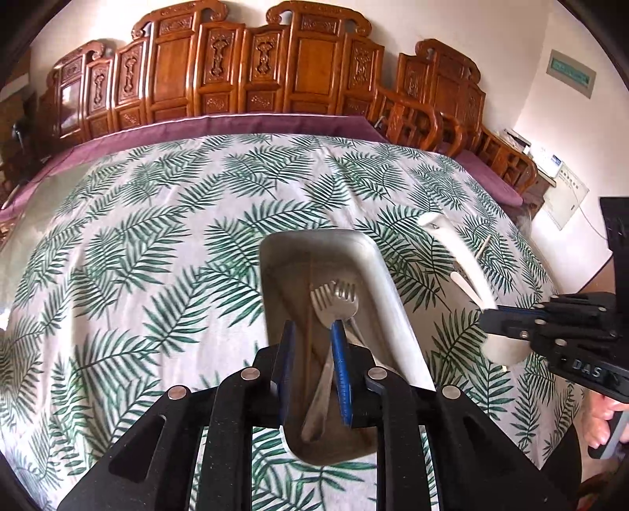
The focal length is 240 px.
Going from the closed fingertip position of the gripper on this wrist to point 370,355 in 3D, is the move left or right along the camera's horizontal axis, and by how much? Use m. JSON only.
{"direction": "right", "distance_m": 0.024}

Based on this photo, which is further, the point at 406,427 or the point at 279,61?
the point at 279,61

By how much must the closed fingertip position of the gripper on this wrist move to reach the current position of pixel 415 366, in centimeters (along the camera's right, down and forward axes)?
(8.7, 5.1, 5.2)

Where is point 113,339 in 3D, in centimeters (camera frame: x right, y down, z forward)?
(-21.4, 7.6, 18.4)

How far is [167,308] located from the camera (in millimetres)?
221

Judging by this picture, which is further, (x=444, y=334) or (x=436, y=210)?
(x=436, y=210)

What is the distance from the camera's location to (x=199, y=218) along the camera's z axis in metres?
0.310

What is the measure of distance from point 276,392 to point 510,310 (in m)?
0.165

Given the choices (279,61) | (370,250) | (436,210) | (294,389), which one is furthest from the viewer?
(279,61)

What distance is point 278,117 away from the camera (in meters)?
0.917

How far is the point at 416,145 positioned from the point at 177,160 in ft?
2.675

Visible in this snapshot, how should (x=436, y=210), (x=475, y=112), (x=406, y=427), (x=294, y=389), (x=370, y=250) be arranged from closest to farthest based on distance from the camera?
(x=406, y=427)
(x=294, y=389)
(x=370, y=250)
(x=436, y=210)
(x=475, y=112)

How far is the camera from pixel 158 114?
0.835 meters

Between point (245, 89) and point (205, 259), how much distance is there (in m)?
1.052

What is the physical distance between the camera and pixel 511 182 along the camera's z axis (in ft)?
3.306

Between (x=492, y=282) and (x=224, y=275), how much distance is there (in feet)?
1.334

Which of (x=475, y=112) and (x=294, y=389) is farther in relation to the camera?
(x=475, y=112)

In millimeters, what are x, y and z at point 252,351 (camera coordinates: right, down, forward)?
(-58, 79, 213)

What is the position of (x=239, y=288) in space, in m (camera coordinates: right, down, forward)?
(-0.081, 0.023, 0.253)

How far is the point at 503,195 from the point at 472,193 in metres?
0.628

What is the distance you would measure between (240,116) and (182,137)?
0.981 feet

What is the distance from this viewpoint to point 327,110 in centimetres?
103.3

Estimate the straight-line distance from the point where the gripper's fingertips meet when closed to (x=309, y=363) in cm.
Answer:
10.0

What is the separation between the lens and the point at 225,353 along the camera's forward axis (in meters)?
0.206

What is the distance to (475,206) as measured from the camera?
0.483 m

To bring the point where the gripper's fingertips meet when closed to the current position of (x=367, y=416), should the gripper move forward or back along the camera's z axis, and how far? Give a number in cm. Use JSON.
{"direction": "back", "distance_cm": 6.6}

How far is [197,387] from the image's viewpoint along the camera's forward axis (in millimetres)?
181
